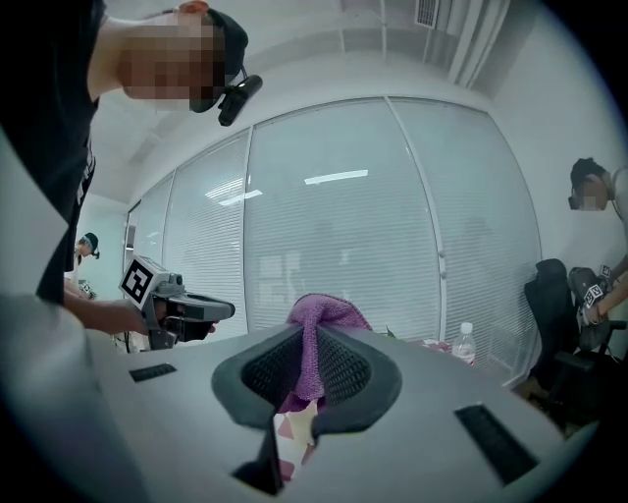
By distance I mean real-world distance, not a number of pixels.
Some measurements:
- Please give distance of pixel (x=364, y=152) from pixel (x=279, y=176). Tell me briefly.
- 0.558 metres
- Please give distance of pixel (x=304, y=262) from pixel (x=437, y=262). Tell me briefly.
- 0.706 metres
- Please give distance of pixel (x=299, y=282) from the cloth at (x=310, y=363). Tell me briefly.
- 0.703 metres
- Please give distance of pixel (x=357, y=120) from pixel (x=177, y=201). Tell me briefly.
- 1.743 metres
